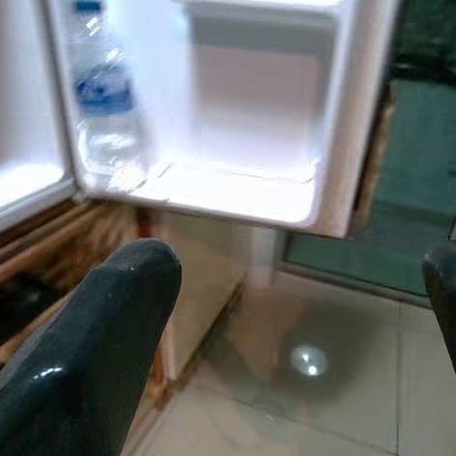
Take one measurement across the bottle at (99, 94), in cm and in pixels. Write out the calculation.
Actual size ≈ 6.6 cm
Edge pixels: (76, 98), (131, 91)
Size in pixels = √((131 − 76)² + (98 − 91)²) = 55 px
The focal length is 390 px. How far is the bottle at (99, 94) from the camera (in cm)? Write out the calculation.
Depth = focal length × actual size / size in pixels = 390 × 6.6 / 55 = 46.8 cm
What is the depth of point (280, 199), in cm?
50.3
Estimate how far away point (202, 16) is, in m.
0.435
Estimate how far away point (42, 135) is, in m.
0.565
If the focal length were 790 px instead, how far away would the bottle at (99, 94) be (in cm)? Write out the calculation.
Depth = focal length × actual size / size in pixels = 790 × 6.6 / 55 = 94.8 cm
